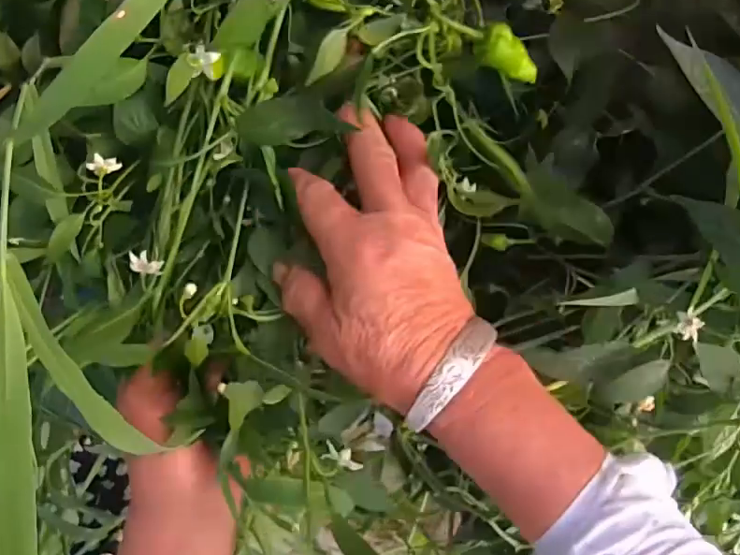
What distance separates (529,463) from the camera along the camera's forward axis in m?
0.225

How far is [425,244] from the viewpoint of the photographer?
26.0 cm

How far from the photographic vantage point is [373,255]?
251 mm

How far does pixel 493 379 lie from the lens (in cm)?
24.2

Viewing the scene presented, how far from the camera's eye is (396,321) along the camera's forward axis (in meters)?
0.246

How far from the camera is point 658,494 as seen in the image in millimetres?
222

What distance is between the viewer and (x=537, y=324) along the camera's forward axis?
0.375 meters

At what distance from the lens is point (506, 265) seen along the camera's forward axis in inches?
15.38

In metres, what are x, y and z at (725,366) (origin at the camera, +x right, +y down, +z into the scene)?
(0.210, 0.043, 0.289)

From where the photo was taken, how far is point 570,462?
0.735 ft
